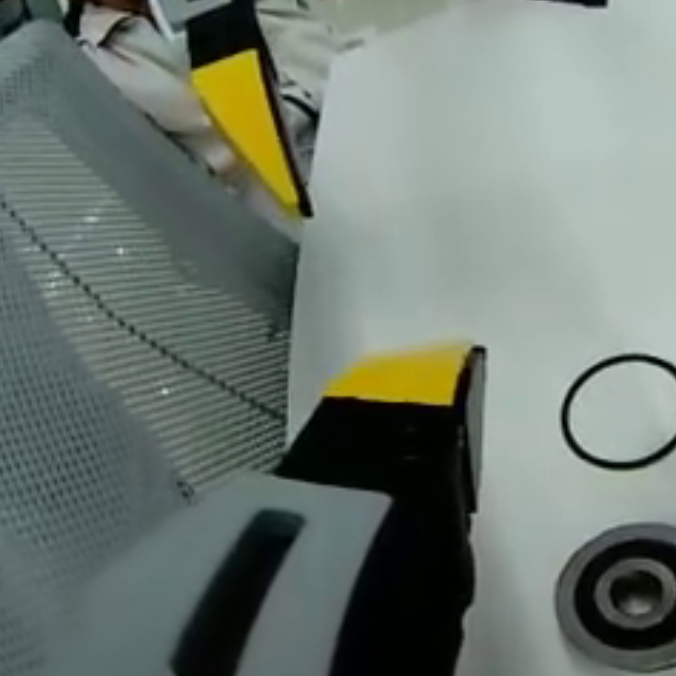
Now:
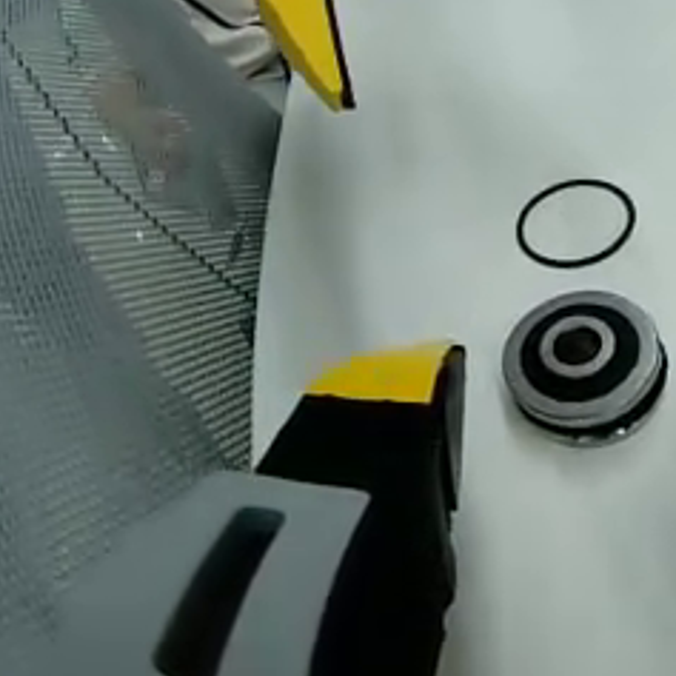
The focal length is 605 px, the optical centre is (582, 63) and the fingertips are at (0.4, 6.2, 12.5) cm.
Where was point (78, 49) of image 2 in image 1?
[71, 196]
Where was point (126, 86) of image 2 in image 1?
[130, 227]
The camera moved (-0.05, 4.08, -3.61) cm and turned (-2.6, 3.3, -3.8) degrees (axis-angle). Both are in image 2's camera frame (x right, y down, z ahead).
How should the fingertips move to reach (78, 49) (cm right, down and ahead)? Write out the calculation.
In image 1: (71, 196)
Lens distortion: too large to triangulate
Estimated depth ≈ 20.3 cm
Right of the camera ≈ -22.9 cm
Down from the camera ≈ -0.6 cm
From the fingertips = (right, down, depth) − fingertips = (-22.9, -0.6, 20.3) − (0.4, 6.2, 12.5) = (-23.3, -6.8, 7.8) cm
Is that point where the fingertips would close? no
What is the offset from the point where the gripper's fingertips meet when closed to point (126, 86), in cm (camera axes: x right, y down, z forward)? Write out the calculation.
In image 1: (130, 227)
Lens distortion: too large to triangulate
Estimated depth ≈ 22.3 cm
Right of the camera ≈ -21.3 cm
Down from the camera ≈ 1.1 cm
From the fingertips = (right, down, depth) − fingertips = (-21.3, 1.1, 22.3) − (0.4, 6.2, 12.5) = (-21.7, -5.1, 9.8) cm
Is that point where the fingertips would close? no
